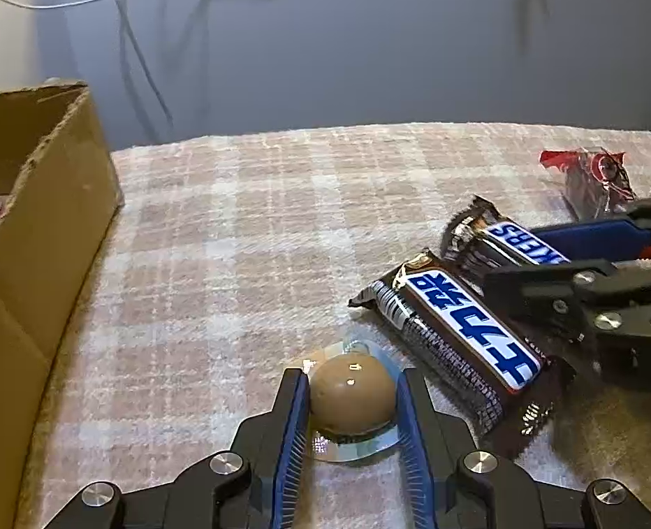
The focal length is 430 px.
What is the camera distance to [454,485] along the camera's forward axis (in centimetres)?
7.3

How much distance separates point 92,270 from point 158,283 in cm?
3.5

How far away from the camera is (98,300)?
158 millimetres

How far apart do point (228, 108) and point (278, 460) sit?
25.01 inches

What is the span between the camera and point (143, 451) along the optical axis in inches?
4.75

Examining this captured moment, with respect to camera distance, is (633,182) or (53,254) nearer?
(53,254)

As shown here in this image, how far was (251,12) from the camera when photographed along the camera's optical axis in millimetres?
522

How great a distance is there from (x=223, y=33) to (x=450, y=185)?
1.604 feet

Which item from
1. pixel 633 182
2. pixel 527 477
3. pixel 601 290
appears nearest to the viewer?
pixel 527 477

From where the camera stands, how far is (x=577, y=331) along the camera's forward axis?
0.374 feet

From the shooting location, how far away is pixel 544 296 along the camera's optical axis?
0.406 feet

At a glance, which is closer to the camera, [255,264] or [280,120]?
[255,264]

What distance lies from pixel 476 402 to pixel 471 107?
66.8 cm

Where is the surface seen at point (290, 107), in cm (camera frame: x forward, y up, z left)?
(64.5, 24.7, 5.8)

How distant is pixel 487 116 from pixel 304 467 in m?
0.718

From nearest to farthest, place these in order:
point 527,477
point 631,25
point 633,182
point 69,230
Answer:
point 527,477 → point 69,230 → point 633,182 → point 631,25

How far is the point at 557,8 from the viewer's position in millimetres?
536

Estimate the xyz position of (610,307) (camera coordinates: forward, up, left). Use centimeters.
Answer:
(9.8, -1.1, -7.7)

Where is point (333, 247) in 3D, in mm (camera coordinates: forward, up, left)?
(179, 7, -3)

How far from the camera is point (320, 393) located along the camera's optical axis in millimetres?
122

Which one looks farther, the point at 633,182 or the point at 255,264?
the point at 633,182

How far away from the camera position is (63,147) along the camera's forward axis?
0.437 ft

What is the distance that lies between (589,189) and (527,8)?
0.552m
